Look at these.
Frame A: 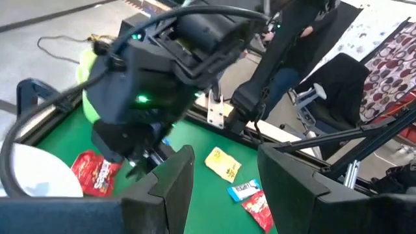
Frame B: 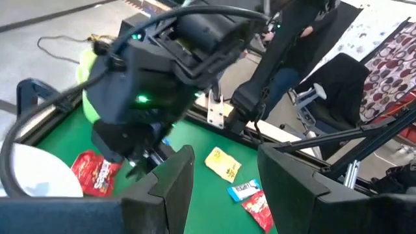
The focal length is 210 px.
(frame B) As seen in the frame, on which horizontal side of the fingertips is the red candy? Left.
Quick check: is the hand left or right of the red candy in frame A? Right.
